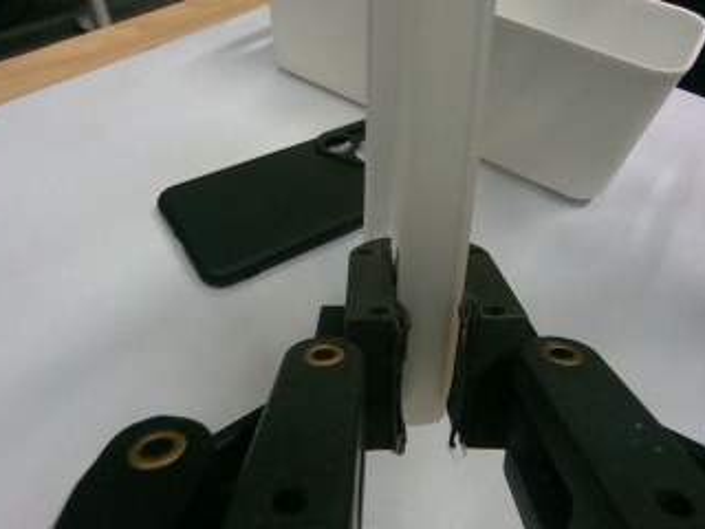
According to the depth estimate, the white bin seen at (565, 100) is 26 centimeters from the camera.
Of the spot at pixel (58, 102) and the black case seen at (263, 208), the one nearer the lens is the black case seen at (263, 208).
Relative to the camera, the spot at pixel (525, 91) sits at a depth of 27 centimeters.
